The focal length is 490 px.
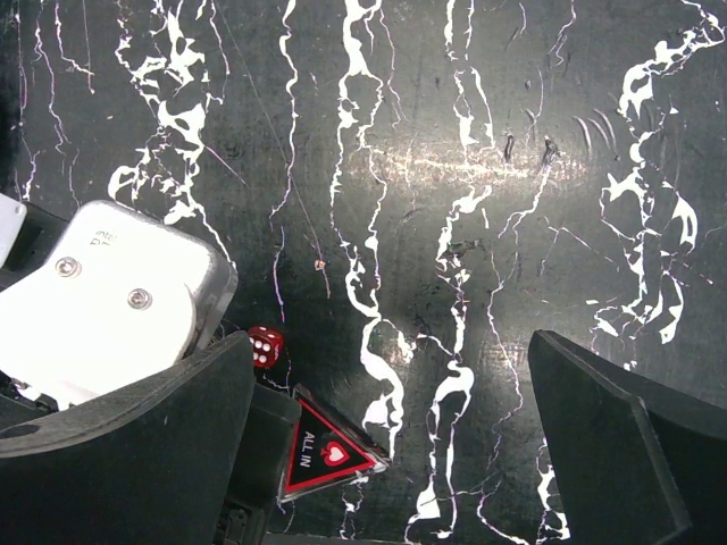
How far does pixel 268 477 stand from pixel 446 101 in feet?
0.666

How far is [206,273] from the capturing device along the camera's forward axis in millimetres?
139

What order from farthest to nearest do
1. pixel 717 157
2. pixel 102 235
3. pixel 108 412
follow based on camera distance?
pixel 717 157 > pixel 102 235 > pixel 108 412

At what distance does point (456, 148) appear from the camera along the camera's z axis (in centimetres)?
26.5

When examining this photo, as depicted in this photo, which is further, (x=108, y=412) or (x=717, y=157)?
(x=717, y=157)

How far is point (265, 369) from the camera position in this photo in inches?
11.39

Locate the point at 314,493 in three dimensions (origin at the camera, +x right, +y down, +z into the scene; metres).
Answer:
(-0.029, 0.131, 0.291)

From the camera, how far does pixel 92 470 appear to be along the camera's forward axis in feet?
0.239

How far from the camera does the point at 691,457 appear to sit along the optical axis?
65 millimetres

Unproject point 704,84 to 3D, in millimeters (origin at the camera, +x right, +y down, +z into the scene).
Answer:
(179, -99, 244)

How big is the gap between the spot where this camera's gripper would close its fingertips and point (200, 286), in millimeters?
51

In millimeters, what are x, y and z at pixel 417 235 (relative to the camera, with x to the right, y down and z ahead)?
(30, -20, 271)

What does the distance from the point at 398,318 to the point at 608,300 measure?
0.116 m

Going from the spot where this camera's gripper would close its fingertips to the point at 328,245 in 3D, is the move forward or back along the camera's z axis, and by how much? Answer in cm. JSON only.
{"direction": "forward", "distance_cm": 13.0}

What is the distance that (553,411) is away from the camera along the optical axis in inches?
4.84

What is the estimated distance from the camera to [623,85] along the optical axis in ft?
0.821

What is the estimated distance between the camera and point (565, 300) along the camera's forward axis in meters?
0.263

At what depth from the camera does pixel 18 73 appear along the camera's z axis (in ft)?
0.974

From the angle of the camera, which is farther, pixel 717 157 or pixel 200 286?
pixel 717 157

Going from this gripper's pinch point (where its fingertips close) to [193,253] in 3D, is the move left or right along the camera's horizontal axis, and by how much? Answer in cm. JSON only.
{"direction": "left", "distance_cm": 4.8}

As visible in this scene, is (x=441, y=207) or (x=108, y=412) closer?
(x=108, y=412)

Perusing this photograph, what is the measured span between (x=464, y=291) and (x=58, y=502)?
22.6cm

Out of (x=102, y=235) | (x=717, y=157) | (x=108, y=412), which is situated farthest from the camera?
(x=717, y=157)

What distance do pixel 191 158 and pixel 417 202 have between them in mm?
131

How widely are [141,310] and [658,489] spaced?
0.398ft

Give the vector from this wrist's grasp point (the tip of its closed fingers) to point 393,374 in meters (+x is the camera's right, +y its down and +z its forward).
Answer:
(0.015, 0.039, 0.130)

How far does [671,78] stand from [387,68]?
150 mm
